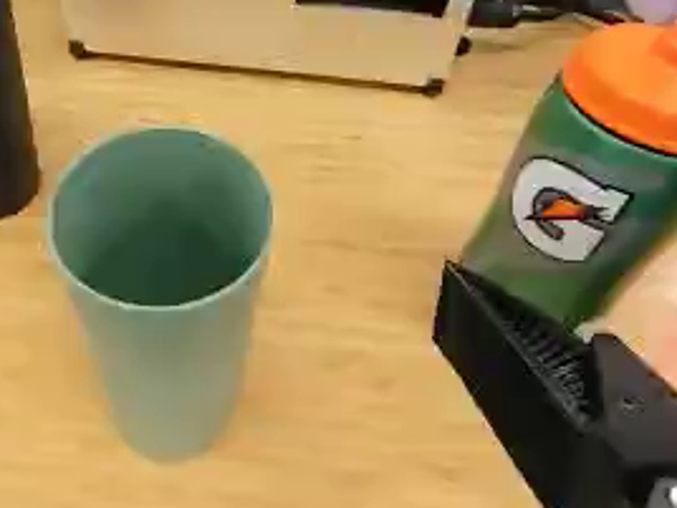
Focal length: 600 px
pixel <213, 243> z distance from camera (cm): 29.5
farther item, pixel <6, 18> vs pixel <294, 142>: pixel <294, 142>
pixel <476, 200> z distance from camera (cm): 48.9
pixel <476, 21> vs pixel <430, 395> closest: pixel <430, 395>
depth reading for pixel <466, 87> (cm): 57.4
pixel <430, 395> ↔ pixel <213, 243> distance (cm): 16.6
